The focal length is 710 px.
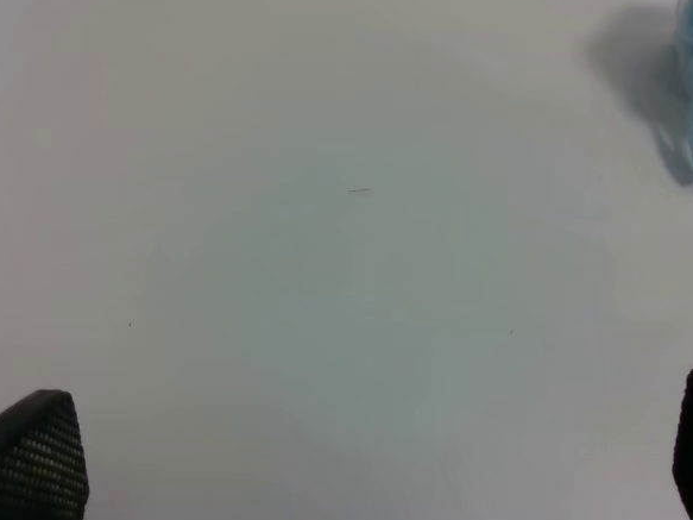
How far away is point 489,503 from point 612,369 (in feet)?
0.243

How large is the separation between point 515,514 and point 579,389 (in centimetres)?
5.8

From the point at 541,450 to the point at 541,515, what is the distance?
2.8 centimetres

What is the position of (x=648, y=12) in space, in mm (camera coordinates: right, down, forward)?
(113, -92, 270)

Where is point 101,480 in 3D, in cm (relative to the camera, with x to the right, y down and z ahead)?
(-10.8, 9.7, 31.8)

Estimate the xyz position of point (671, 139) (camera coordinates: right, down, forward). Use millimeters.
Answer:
(123, -46, 274)

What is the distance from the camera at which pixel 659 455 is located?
28.3 centimetres

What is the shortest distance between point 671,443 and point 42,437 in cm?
24.9

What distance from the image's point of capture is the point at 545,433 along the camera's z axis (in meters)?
0.287

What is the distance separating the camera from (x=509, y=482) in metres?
0.291

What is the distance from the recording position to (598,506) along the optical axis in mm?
289

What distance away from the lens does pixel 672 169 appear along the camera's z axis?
0.901ft

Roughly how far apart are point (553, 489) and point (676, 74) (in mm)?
168

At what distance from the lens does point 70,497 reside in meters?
0.118

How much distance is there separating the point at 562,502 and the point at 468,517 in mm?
38

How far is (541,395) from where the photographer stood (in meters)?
0.286

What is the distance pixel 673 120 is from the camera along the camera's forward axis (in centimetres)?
27.3

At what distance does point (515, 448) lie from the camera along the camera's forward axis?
0.948ft
